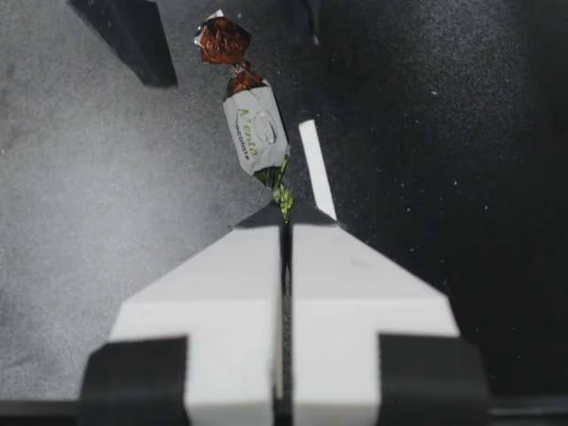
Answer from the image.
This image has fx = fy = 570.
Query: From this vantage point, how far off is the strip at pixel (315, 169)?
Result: 13.0 inches
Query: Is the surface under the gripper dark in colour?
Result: Yes, it is
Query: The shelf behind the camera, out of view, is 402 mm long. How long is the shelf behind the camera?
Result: 402 mm
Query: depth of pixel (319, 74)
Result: 13.2 inches
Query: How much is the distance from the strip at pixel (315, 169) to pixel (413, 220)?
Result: 2.5 inches
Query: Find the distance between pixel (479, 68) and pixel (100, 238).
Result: 9.7 inches
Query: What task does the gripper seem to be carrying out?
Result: Picking up a small item
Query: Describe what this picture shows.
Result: A black and white gripper reaches over a dark, speckled surface toward a wrapped candy with twisted ends, with a thin white strip beside it.
